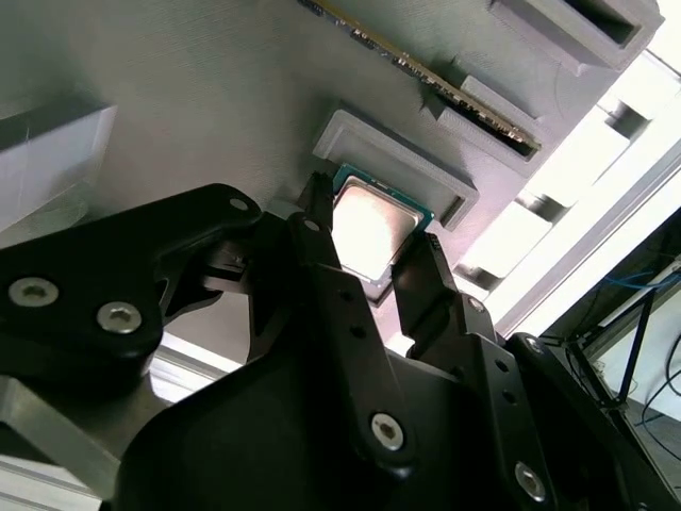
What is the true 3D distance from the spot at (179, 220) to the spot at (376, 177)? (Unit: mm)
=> Just about 74 mm.
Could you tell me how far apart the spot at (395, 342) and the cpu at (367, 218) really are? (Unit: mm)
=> Estimated: 79 mm.
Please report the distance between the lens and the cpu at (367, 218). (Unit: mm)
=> Depth: 147 mm.
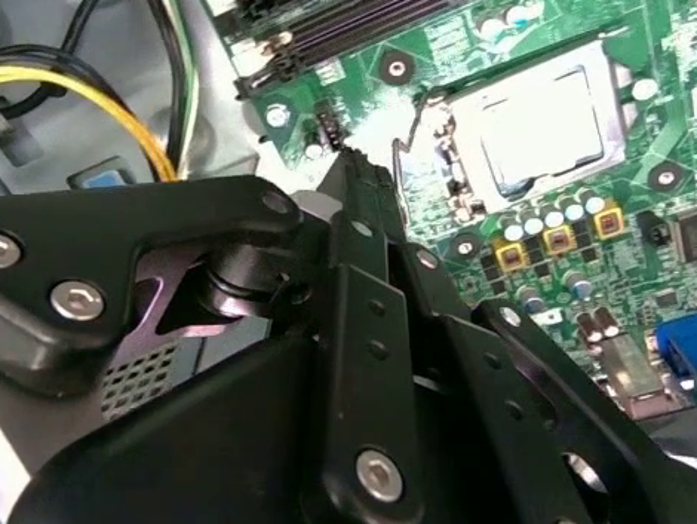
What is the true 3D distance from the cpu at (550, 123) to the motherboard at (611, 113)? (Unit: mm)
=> Just about 20 mm.
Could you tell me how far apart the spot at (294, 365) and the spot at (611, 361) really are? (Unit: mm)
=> Estimated: 201 mm.
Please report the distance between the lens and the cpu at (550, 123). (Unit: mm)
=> Depth: 200 mm.
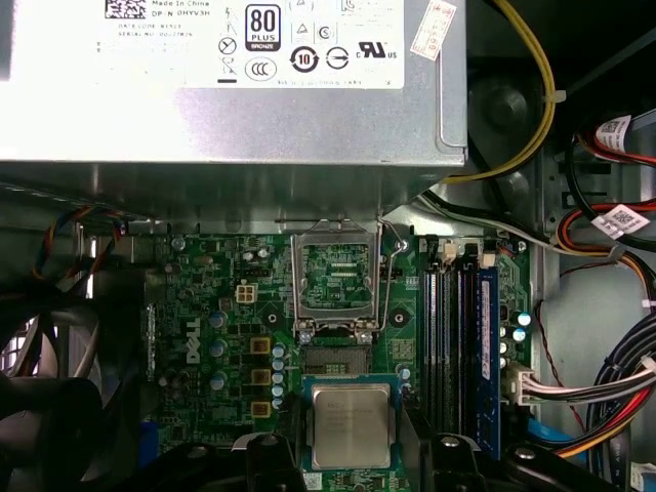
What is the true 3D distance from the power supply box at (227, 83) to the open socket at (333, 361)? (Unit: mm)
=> Just about 178 mm.
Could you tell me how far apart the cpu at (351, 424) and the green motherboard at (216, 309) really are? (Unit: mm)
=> Estimated: 120 mm.
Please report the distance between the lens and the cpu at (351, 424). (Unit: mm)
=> Depth: 152 mm.
